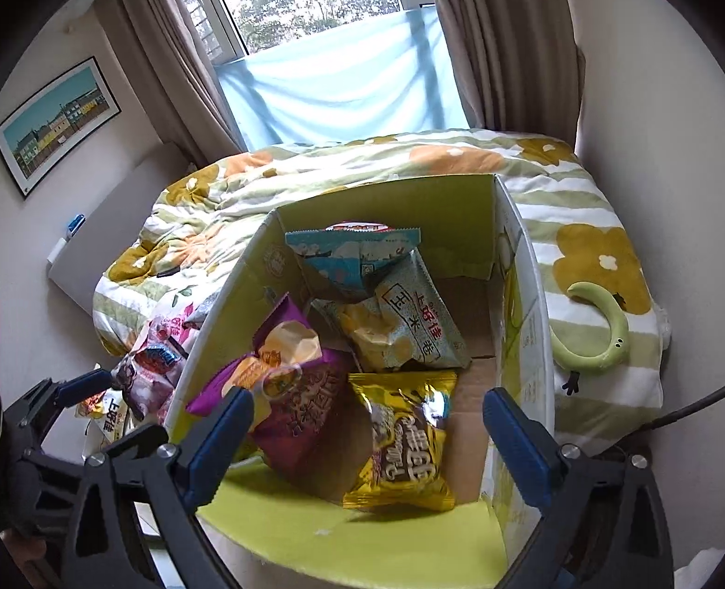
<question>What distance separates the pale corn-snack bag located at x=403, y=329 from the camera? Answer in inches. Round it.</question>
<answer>About 9 in</answer>
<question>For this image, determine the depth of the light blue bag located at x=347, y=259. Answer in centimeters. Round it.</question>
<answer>About 24 cm</answer>
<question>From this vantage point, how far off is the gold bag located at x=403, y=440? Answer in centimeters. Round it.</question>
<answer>About 18 cm</answer>
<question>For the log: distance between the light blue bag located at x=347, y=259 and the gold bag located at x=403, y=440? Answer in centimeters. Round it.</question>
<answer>About 15 cm</answer>
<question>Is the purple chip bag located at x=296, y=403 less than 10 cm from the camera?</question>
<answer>No</answer>
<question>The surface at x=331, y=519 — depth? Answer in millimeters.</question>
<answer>About 162 mm</answer>
